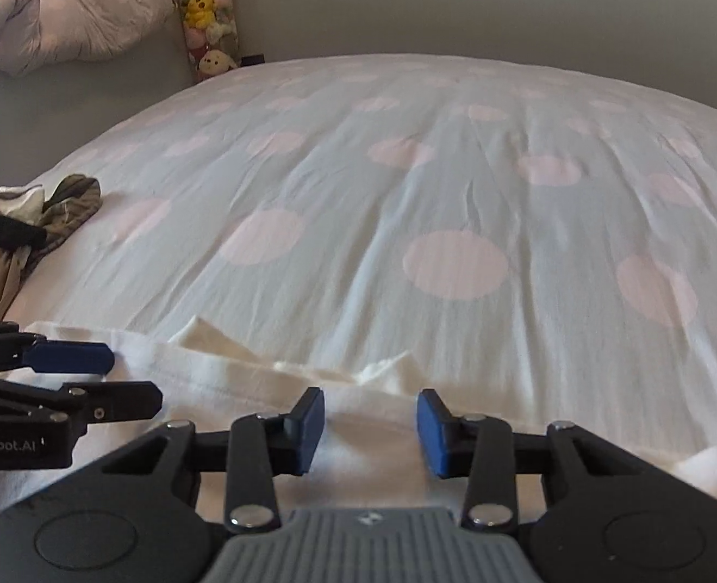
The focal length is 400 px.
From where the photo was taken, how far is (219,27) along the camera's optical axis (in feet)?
5.403

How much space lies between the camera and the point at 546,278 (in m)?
0.244

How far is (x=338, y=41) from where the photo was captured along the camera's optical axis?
1.672 m

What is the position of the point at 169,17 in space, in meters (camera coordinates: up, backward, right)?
(1.364, -1.512, -0.951)

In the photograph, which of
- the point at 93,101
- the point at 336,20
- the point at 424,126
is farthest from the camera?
the point at 336,20

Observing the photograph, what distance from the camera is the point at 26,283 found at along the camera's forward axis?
0.311 metres

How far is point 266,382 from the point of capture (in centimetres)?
16.9

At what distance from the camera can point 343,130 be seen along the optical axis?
1.523 ft

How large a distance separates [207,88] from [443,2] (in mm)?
1179

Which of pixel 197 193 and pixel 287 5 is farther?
pixel 287 5

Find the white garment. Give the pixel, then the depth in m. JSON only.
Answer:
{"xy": [249, 376], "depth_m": 0.171}

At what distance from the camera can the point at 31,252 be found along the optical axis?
33.6 cm

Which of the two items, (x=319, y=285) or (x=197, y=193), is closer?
(x=319, y=285)

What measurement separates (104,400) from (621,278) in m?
0.309

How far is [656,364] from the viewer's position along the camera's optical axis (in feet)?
0.597

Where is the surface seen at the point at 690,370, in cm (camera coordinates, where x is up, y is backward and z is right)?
(-4.5, -17.3, 19.2)

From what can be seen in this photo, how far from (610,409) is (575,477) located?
140 mm

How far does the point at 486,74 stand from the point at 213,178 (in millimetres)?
597

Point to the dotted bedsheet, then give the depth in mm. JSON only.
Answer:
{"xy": [456, 261], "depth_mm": 264}
